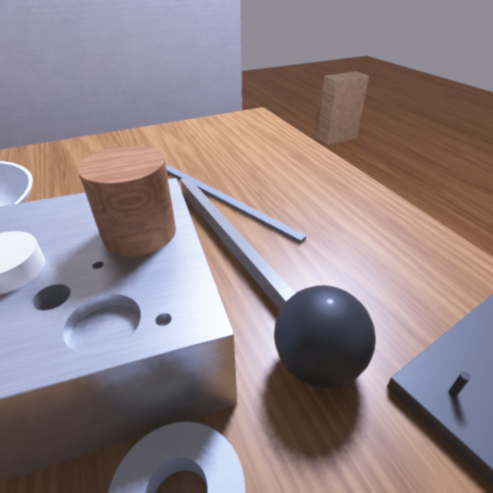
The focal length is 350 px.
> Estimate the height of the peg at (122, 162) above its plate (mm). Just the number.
55
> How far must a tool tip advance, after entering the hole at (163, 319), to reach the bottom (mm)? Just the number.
5
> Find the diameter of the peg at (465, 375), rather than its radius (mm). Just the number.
6
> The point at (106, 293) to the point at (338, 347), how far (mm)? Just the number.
140
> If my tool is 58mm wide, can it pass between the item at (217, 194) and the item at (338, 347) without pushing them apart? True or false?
True
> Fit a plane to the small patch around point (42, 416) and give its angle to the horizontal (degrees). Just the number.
90
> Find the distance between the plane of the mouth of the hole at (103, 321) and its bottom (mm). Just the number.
10
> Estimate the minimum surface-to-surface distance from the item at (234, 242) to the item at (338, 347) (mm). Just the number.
7
